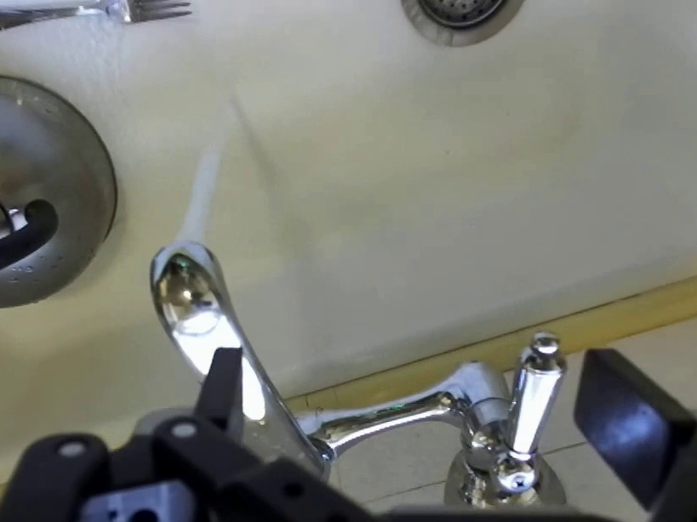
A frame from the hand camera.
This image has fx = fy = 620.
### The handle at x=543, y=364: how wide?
1.7 centimetres

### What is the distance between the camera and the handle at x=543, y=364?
26.1 centimetres

